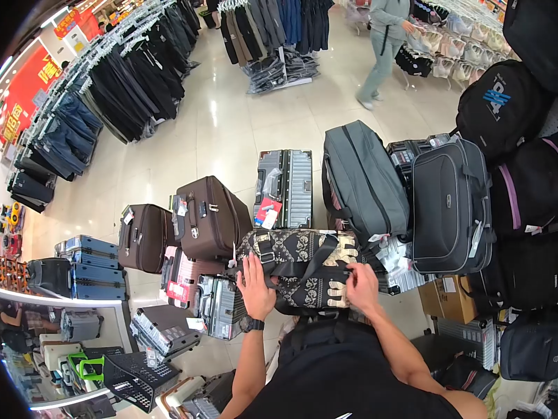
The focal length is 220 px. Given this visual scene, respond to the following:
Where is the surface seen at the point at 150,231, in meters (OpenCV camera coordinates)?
(-0.735, 0.121, 1.057)

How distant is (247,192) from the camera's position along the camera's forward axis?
5.715ft

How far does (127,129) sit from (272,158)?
2006 mm

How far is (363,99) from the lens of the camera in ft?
6.00

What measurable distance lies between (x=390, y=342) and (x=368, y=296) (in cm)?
14.1

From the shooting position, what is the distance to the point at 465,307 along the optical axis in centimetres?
76.1

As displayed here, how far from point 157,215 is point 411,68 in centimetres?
253.1

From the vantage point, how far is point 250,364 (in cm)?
42.3

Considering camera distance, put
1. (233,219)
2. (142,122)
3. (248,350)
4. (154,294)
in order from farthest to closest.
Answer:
(142,122)
(154,294)
(233,219)
(248,350)

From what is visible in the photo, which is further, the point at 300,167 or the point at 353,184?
the point at 300,167

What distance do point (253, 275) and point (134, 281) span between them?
162.0 centimetres

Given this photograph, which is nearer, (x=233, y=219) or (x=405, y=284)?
(x=405, y=284)

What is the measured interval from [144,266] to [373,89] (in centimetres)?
236.6

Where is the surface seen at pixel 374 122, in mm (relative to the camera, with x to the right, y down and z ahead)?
(888, -837, 1768)

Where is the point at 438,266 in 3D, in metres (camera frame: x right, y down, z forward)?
(0.577, 0.208, 0.600)

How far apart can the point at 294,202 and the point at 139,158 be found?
6.762 feet

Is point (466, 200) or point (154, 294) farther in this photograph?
point (154, 294)

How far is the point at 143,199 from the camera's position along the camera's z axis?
186.1cm

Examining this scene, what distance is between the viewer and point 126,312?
1.43m

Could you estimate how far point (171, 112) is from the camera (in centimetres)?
201.1

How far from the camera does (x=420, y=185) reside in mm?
747

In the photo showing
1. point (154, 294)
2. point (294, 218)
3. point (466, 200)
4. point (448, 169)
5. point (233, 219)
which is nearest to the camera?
point (466, 200)

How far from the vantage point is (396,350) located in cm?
37.5
